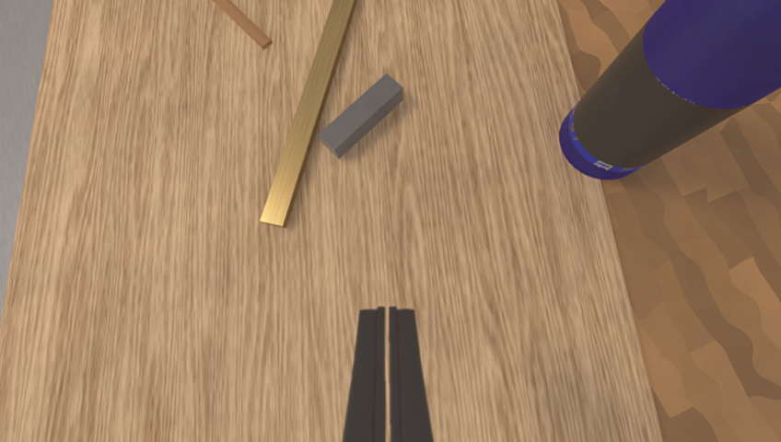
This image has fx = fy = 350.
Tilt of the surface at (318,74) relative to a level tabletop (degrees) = 0
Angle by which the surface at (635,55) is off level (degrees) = 90
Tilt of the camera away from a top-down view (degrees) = 13
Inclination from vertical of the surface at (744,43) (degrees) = 28
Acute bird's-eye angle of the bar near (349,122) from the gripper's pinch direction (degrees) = 44
